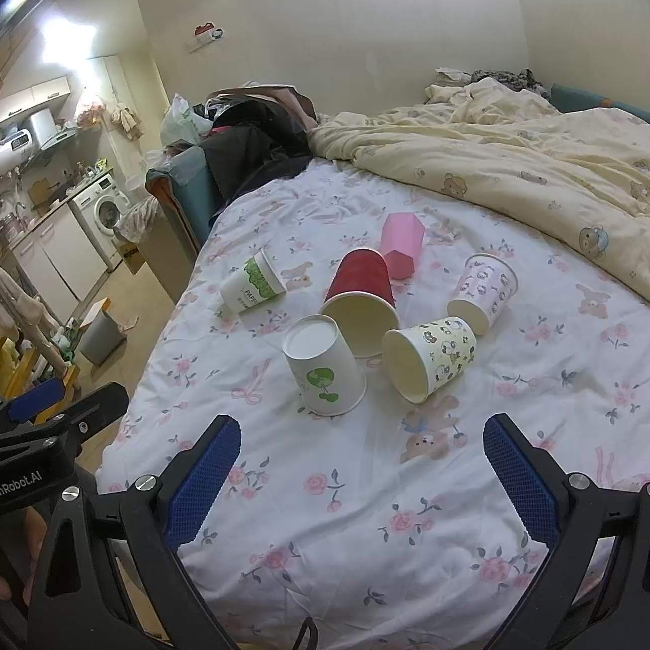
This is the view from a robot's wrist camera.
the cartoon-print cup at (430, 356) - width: 5.9cm
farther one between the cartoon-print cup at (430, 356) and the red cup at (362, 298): the red cup
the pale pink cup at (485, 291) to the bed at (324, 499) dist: 25.8cm
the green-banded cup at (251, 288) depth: 40.3cm
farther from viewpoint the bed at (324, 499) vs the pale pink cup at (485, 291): the pale pink cup
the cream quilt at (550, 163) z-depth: 48.7cm
